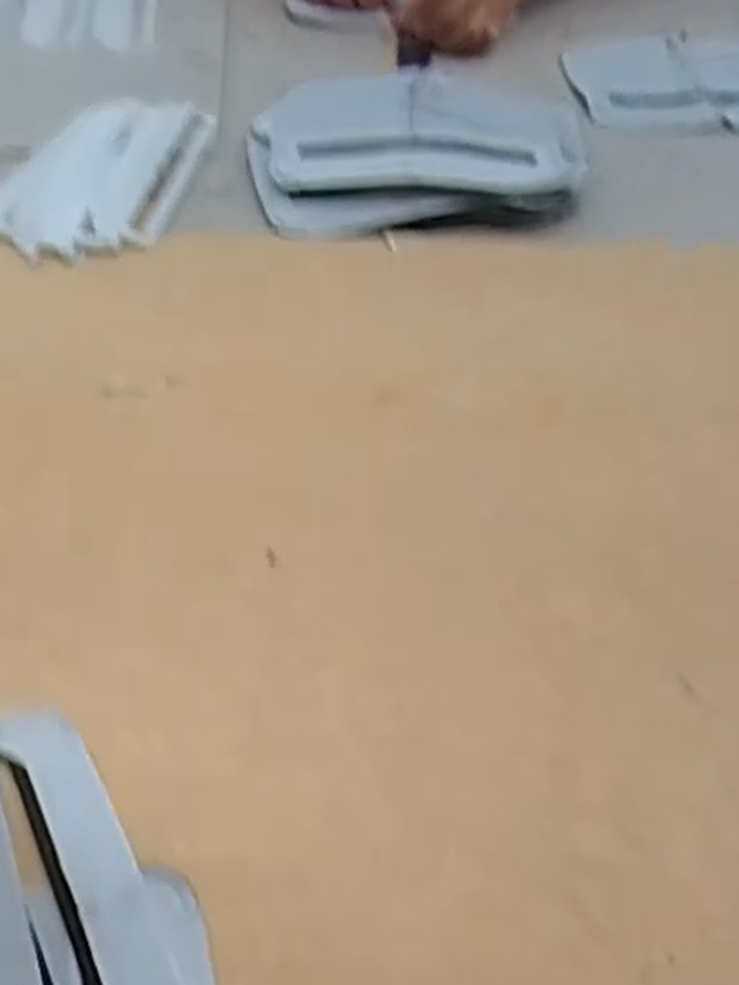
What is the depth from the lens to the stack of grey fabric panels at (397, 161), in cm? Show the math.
Edges: (251, 167), (579, 128)
Physical size across the line of sight ~ 23.1 cm
Size in the image = sqrt((579 - 251)**2 + (167 - 128)**2) = 330 px
Focal length ~ 1060 px
Distance = focal length * physical size / size in the image = 1060 * 23.1 / 330 = 74.2 cm
